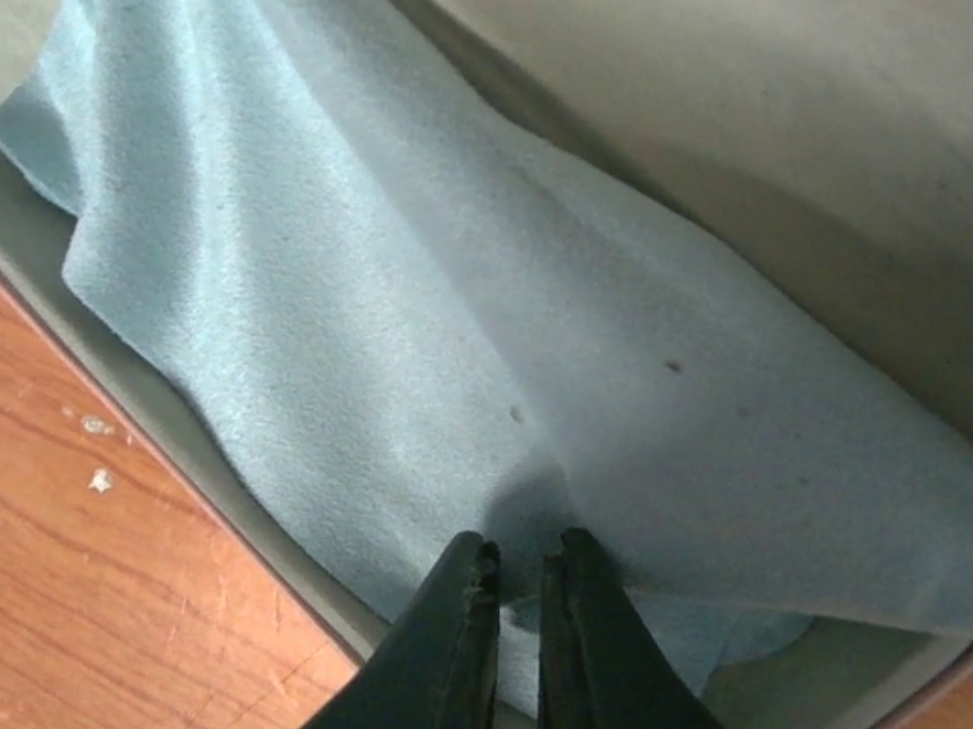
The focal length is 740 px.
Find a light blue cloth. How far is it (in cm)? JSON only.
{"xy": [432, 329], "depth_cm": 9.0}
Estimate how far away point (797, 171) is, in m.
0.082
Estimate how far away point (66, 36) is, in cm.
10.4
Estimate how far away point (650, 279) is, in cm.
8.0
